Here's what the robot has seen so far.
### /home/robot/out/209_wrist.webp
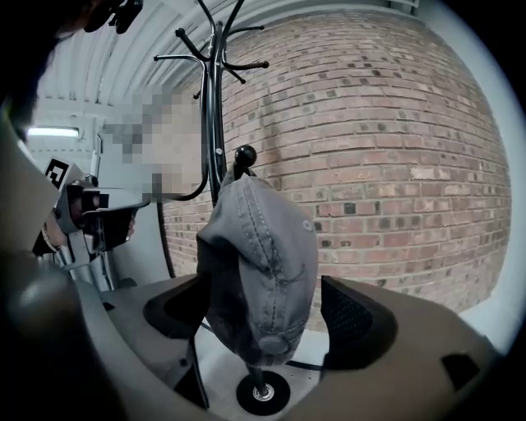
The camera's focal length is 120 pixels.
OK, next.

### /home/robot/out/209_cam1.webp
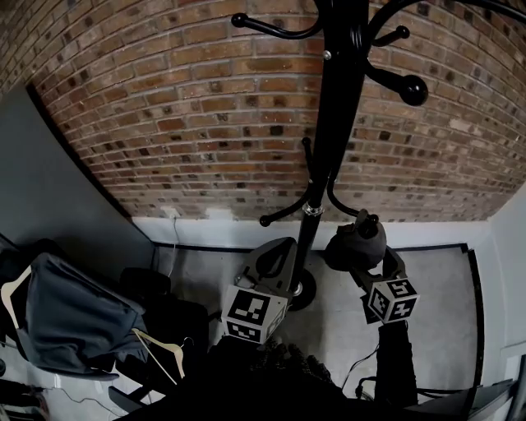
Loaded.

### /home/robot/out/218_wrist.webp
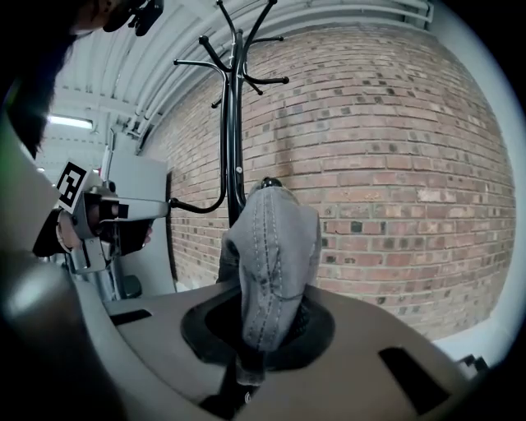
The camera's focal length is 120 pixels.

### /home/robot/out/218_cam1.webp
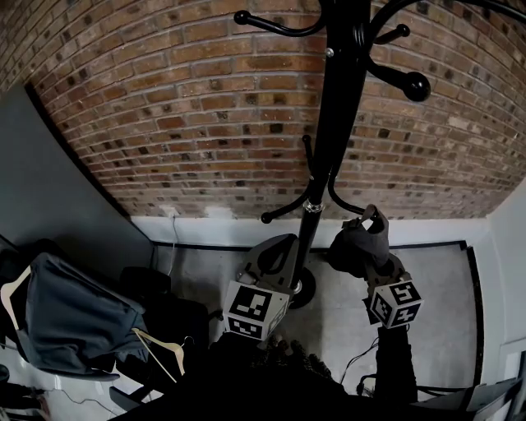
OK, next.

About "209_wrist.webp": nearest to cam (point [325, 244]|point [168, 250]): point [325, 244]
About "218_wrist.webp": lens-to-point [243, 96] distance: 23.8 in
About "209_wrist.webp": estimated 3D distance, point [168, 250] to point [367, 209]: 56.9 in
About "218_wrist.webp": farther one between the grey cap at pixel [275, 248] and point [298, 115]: point [298, 115]
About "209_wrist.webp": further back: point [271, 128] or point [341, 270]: point [271, 128]
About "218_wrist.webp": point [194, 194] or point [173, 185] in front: point [194, 194]
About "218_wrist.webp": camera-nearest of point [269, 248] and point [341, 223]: point [269, 248]
